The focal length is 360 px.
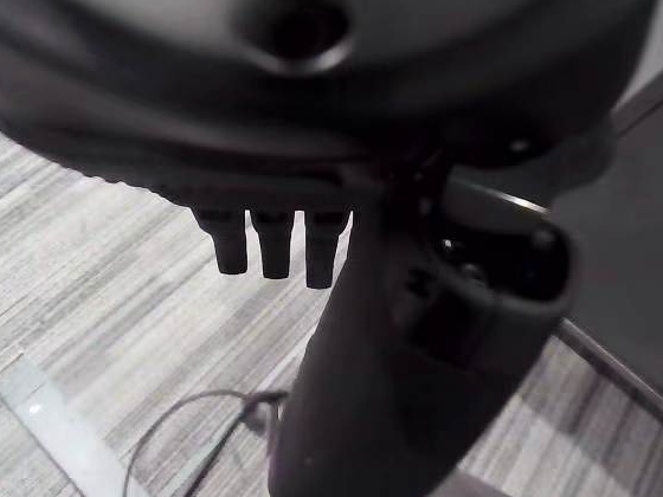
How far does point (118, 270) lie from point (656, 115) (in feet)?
2.304

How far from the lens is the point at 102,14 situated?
1.66 inches

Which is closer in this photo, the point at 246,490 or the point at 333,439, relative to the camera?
the point at 333,439

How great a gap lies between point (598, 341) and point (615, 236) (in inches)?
6.83

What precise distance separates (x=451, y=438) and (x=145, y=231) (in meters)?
0.694

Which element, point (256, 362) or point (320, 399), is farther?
point (256, 362)

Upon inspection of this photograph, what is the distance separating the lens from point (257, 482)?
52.1 centimetres

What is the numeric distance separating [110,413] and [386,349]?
63.3 cm

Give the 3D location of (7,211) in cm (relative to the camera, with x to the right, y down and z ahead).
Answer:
(-58.7, -6.8, 62.0)

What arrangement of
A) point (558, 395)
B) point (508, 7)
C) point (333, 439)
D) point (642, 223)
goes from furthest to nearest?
1. point (558, 395)
2. point (642, 223)
3. point (333, 439)
4. point (508, 7)

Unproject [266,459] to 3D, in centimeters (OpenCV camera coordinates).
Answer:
(-10.2, 33.4, 53.4)

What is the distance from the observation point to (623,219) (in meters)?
0.291

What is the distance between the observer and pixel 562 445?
0.616 metres

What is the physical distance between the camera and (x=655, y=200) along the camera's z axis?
0.870 ft

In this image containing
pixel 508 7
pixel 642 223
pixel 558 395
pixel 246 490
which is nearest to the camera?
pixel 508 7

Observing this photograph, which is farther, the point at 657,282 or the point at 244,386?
the point at 244,386

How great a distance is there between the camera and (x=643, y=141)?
9.65 inches

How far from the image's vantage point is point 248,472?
523 mm

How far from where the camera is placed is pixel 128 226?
64.6cm

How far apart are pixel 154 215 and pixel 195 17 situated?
2.290ft

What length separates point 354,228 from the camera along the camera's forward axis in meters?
0.071

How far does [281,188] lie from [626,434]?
0.869 metres

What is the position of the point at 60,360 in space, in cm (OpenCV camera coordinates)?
(-43.7, 18.1, 54.2)
